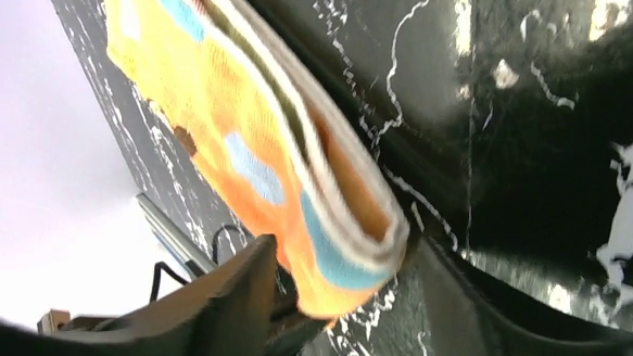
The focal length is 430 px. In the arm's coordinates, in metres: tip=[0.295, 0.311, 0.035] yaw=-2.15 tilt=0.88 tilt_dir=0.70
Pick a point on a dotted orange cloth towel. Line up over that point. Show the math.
Dotted orange cloth towel: pixel (262, 129)
Spot straight below the gripper: (346, 243)
Error right in the picture ≈ -0.063 m
Error up in the picture ≈ 0.017 m
Picture right, in the arm's axes = (cos(yaw), sin(yaw)) = (cos(-2.15), sin(-2.15)) = (-0.547, -0.837)
Picture up, in the arm's axes = (-sin(yaw), cos(yaw)) = (0.837, -0.547)
Move = error right · picture right + error up · picture up = -0.063 · (-0.547, -0.837) + 0.017 · (0.837, -0.547) = (0.049, 0.043) m
New position = tip + move = (0.295, 0.311) + (0.049, 0.043) = (0.344, 0.354) m
Length of the move = √(0.049² + 0.043²) = 0.065 m
Lined up to begin with (within 0.02 m)? 0.065 ≥ 0.02, so no
